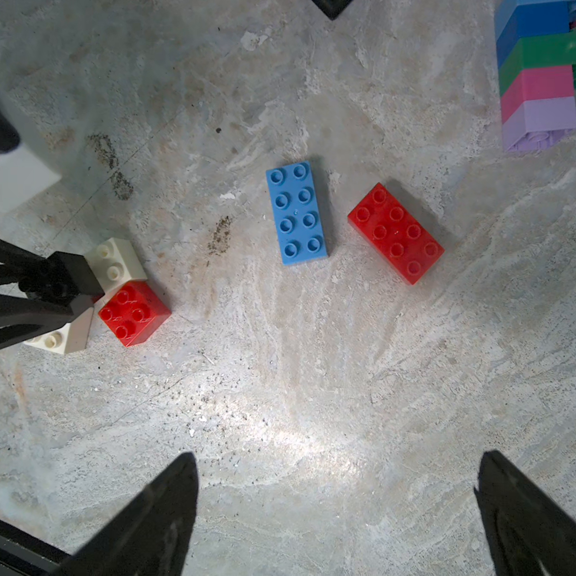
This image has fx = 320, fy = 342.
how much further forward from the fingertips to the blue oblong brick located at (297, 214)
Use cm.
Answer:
Around 15.6cm forward.
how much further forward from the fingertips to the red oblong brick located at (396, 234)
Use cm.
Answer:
Around 14.7cm forward.
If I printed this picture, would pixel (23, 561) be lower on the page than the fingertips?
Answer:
Yes.
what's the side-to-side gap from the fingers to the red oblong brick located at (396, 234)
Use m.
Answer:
It comes to 0.041m to the right.
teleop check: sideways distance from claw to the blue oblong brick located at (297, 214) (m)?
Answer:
0.026m to the left, more or less.
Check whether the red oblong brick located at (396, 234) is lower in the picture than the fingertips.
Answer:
No.
